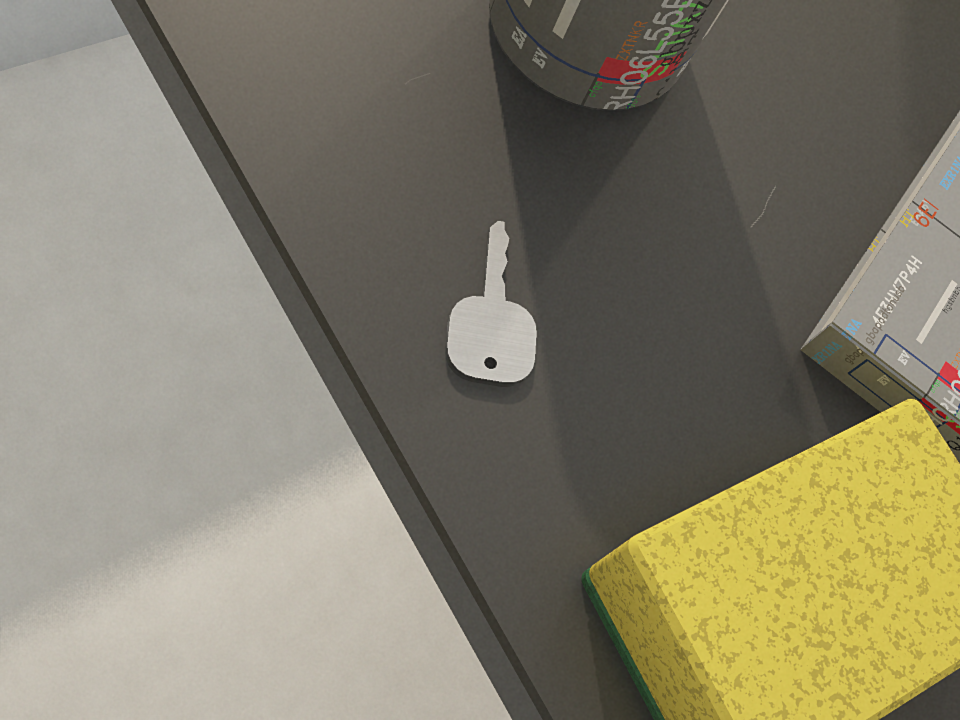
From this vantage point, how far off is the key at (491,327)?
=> 0.340 m
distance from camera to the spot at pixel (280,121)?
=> 0.356 m
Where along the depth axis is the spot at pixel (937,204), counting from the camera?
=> 0.381 m
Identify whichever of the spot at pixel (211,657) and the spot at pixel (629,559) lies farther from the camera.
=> The spot at pixel (211,657)
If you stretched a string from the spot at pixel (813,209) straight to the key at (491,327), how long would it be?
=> 0.133 m
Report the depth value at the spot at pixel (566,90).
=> 0.376 m
